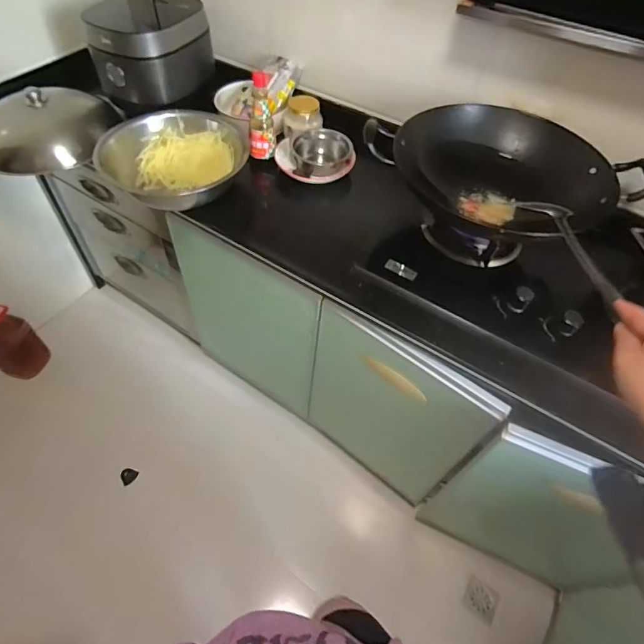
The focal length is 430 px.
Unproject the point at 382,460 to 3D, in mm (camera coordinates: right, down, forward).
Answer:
(187, 433, 1374)

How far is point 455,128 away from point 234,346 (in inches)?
33.27

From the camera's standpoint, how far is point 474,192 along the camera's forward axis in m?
0.957

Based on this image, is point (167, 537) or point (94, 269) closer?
point (167, 537)

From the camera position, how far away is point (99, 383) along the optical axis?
5.262 feet

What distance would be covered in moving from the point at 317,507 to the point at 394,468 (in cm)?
26.7

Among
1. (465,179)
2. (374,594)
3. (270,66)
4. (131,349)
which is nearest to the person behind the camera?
(465,179)

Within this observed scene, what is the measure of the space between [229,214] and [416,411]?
2.581 ft

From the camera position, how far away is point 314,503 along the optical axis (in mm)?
1335

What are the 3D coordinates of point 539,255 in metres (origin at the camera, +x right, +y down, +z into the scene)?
(0.543, -0.169, 1.096)

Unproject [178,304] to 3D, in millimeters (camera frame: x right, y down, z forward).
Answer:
(-515, -63, 1512)

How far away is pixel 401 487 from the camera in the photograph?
1365mm

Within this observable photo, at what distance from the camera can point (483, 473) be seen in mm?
1381

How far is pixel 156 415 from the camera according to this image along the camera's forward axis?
152.3 centimetres

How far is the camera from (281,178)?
44.02 inches

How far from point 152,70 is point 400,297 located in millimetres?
879

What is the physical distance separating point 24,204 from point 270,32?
1.162m

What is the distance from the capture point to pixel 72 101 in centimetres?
110.4

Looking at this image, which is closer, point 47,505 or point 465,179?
point 465,179

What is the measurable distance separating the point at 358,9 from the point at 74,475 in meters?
1.700

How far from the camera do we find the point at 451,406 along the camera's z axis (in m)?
1.255

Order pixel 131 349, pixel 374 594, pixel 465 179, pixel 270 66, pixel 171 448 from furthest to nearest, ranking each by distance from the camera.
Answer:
1. pixel 131 349
2. pixel 171 448
3. pixel 374 594
4. pixel 270 66
5. pixel 465 179

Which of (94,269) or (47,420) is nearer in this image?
(47,420)
